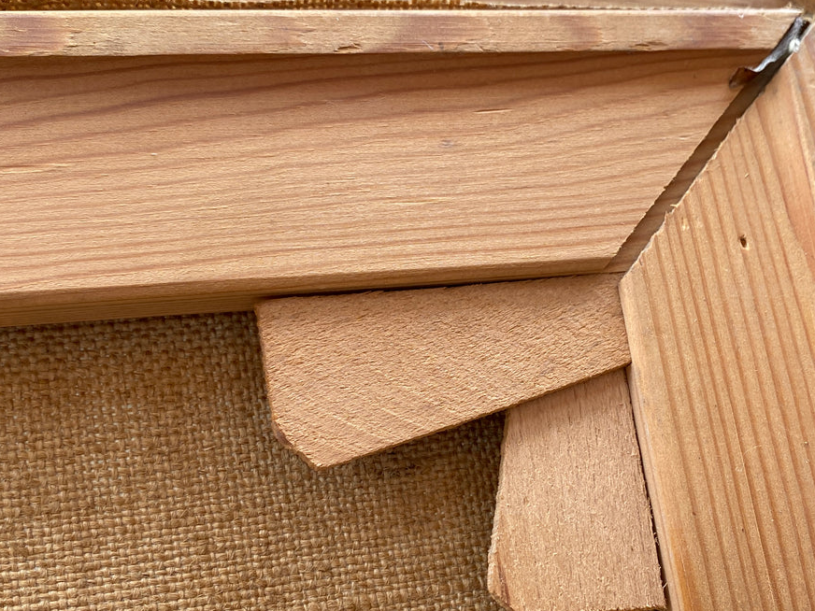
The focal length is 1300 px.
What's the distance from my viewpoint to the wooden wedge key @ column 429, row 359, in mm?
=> 165
